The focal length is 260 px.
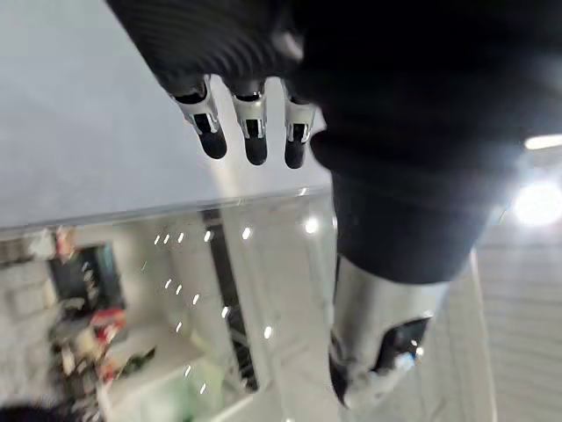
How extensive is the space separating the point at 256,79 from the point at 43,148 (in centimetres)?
48.8

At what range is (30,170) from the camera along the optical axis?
0.383 meters

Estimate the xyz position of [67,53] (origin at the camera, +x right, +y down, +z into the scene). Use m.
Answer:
(-0.349, -0.265, 0.419)

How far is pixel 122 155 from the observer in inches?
18.12

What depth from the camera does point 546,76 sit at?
44 millimetres

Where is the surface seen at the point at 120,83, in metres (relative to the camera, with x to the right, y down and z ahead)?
(-0.291, -0.238, 0.466)

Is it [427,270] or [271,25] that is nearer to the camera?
[271,25]

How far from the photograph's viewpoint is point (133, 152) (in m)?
0.471

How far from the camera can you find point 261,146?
0.180m

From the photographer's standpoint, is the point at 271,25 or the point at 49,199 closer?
the point at 271,25

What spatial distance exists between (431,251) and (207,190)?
529mm

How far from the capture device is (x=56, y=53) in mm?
411

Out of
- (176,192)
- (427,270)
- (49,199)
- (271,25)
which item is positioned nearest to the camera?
(271,25)

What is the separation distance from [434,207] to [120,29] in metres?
0.622

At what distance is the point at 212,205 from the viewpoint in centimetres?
56.8

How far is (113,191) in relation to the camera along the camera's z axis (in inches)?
17.62

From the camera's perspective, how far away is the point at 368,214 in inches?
3.16

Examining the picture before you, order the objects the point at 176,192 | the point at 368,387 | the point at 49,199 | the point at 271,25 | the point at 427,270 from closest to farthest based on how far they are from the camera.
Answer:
the point at 271,25
the point at 427,270
the point at 368,387
the point at 49,199
the point at 176,192

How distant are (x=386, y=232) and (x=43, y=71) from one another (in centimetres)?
55.9

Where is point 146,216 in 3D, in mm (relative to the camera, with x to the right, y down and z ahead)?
(-254, -6, 479)

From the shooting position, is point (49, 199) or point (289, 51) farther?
point (49, 199)

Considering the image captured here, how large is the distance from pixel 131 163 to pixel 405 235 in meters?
0.507

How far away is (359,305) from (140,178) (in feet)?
1.520
